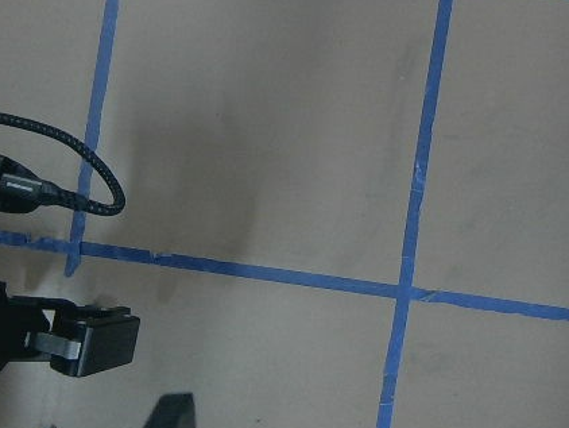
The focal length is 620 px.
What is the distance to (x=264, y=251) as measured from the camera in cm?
47.1

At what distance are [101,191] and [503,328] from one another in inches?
12.50

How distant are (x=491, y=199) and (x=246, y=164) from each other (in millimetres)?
186

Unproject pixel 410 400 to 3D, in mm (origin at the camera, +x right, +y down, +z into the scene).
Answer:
(95, 140, 472)

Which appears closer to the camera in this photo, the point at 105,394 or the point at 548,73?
the point at 548,73

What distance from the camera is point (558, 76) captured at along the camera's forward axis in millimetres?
447

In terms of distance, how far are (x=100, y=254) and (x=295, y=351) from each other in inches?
6.38

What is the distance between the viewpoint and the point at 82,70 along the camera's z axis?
46.9 centimetres

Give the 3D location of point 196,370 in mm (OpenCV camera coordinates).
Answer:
(-65, 116, 481)

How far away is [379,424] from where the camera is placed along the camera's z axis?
47.5cm

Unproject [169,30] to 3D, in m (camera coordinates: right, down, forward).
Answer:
(-0.085, -0.136, 0.463)

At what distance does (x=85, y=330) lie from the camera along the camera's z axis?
1.137ft

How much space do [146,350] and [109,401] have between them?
0.154 feet

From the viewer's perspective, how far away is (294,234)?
469 mm

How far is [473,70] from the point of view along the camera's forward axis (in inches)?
17.74

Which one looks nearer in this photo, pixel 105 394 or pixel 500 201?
pixel 500 201

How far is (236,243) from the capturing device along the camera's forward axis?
0.472m

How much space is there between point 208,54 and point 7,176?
18.8 centimetres

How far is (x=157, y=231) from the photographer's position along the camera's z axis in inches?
18.70

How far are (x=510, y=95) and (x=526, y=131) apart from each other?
1.18 inches
